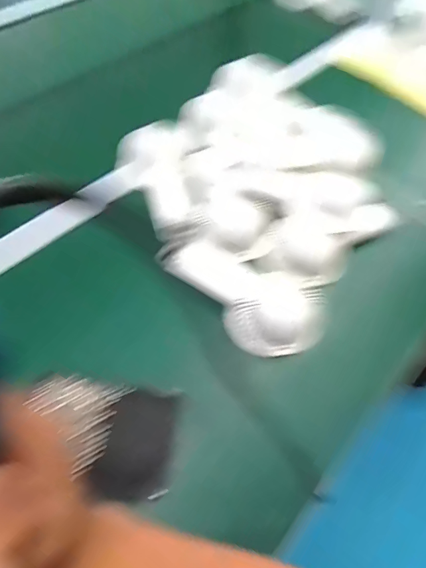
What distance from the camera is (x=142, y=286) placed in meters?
0.597

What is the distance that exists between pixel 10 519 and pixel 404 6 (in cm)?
88.9

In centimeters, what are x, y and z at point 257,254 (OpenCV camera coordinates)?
(5.3, -3.5, 46.2)

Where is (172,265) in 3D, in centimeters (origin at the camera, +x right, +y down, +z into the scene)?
(-4.8, -2.2, 45.2)

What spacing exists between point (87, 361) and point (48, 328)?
9.7 centimetres

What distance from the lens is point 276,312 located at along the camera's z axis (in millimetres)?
407

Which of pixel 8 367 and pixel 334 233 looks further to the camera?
pixel 8 367

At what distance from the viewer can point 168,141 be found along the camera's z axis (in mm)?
517

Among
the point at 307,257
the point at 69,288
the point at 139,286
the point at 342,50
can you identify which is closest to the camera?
the point at 307,257

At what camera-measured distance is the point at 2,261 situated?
0.503 meters

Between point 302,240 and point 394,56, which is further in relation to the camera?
point 394,56

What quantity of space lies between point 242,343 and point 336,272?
0.159 m

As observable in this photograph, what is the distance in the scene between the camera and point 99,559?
0.665ft

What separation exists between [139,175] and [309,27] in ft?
1.726

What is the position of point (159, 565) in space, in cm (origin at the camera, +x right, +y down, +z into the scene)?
(-3.1, 16.2, 22.3)

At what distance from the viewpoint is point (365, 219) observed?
0.471 m

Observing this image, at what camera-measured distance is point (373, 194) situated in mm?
474

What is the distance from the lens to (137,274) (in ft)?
1.891

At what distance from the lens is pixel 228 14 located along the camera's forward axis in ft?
2.024

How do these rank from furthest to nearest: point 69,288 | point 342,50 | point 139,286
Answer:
point 342,50 → point 139,286 → point 69,288

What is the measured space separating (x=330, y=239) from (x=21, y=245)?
0.389m

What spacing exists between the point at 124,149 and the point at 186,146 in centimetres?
9.4

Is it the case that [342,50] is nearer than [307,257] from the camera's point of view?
No
